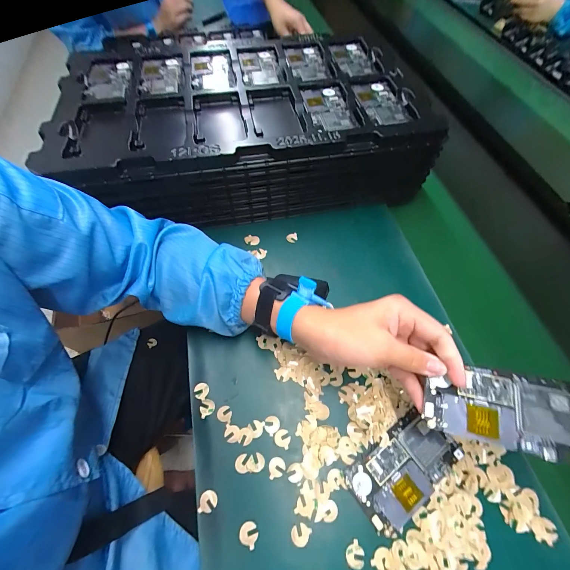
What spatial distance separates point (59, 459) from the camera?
0.252 meters

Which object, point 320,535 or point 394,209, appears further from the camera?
point 394,209

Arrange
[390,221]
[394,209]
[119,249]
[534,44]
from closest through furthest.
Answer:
[119,249], [390,221], [394,209], [534,44]

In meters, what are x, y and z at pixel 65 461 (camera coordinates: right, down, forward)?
(-0.205, 0.165, 0.258)

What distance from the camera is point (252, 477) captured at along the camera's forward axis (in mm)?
293

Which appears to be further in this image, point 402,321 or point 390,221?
point 390,221

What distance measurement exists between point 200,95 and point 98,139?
0.626 feet

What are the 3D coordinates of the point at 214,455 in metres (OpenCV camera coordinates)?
(-0.077, 0.189, 0.303)

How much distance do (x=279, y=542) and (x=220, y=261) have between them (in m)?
0.292

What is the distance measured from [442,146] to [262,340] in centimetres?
39.4

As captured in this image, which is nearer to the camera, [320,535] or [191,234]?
[320,535]

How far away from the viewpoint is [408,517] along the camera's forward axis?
27.4 centimetres

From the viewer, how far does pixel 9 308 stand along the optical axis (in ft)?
0.781

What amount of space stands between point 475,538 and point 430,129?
484 mm

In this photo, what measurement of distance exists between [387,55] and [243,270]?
48.2cm

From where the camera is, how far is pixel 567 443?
0.229 m

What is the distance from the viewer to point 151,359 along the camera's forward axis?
542mm

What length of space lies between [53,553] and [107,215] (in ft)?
1.076

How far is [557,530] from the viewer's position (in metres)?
0.275

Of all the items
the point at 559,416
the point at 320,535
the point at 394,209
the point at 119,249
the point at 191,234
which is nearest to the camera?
the point at 559,416

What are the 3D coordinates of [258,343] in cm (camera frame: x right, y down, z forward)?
(-3.5, 7.8, 36.3)

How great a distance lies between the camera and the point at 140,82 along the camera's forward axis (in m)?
0.444

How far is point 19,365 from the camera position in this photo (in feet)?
0.788
